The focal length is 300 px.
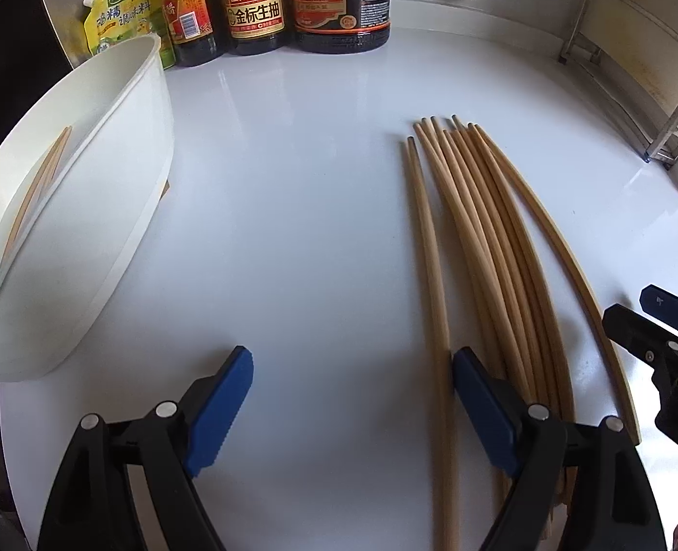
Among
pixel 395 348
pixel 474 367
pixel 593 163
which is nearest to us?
pixel 474 367

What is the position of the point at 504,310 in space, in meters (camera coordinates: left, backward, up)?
(-0.074, -0.117, -0.016)

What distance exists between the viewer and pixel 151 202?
0.14 meters

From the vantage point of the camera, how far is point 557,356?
10.7 centimetres

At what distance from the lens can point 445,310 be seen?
12.6 cm

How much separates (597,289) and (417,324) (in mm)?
121

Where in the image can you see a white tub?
[87, 218]

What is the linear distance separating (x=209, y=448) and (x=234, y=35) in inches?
13.65

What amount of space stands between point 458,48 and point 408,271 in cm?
29.6

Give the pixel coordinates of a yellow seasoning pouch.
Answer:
[116, 15]

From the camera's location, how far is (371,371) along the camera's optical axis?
0.12 meters

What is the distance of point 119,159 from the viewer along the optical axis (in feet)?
0.32

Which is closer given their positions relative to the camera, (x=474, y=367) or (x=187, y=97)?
(x=474, y=367)

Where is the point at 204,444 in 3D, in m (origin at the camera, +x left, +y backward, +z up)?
(0.039, -0.068, -0.048)

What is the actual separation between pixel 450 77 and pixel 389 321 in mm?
229

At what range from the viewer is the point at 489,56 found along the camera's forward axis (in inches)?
9.45

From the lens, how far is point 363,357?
121mm

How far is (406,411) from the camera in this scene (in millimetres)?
111

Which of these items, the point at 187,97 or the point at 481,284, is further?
the point at 187,97
